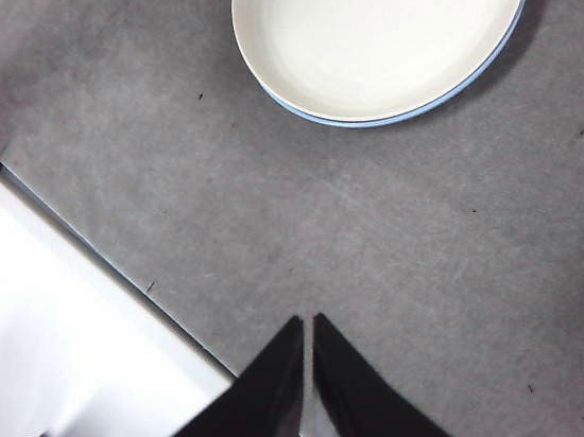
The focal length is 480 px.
How far away from the viewer does the point at (x=462, y=262) sit? I need it in mm.
294 mm
please estimate depth for the point at (x=580, y=202)
I need it in mm.
277 mm
What's the z-distance of the point at (x=565, y=338) from the camera? I need it in mm.
266 mm
Range to the point at (x=395, y=168)? I need it in mm.
323 mm
How much further from the lens than the point at (x=427, y=405) is the point at (x=252, y=160)? I need it in mm.
82 mm
Camera-to-point at (x=147, y=279) range? I need it in mm.
374 mm
Between the point at (x=147, y=279) and the point at (x=565, y=338), how far is it? I need it in mm.
287 mm
how far is it the point at (x=580, y=202) to the point at (x=252, y=160)
I need it in mm.
221 mm
